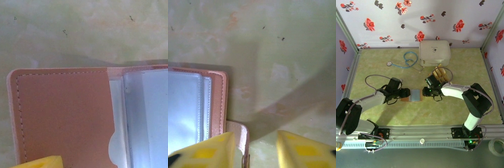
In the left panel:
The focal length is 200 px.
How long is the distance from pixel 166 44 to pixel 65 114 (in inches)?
4.17

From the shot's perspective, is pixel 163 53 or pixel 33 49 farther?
pixel 163 53

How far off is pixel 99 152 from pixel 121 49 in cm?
7.4

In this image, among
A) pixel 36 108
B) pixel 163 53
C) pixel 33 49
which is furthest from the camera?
pixel 163 53

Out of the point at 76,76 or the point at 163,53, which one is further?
the point at 163,53

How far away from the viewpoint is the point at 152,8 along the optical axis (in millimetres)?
154

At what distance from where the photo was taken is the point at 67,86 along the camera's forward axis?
0.11 m

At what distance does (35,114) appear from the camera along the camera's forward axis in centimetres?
9.9

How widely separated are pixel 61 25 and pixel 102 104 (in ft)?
0.19

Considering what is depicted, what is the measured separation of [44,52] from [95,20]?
4.2cm

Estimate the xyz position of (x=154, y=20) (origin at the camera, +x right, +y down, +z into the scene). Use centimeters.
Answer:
(5.6, -5.1, 15.4)

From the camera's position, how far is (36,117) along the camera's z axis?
0.10 metres

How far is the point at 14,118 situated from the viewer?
0.10 meters

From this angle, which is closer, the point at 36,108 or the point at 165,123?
the point at 36,108

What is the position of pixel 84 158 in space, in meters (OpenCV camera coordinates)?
(0.000, 0.041, 0.109)

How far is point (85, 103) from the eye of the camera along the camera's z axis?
110 mm

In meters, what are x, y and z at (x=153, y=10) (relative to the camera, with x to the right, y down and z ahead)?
(0.055, -0.059, 0.154)

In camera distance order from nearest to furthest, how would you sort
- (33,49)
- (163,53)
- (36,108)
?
(36,108) < (33,49) < (163,53)

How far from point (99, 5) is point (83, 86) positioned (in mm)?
64

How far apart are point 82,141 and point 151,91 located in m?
0.06

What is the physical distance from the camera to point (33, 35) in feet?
0.41

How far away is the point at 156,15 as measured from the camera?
6.11 inches

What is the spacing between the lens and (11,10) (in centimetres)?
12.1
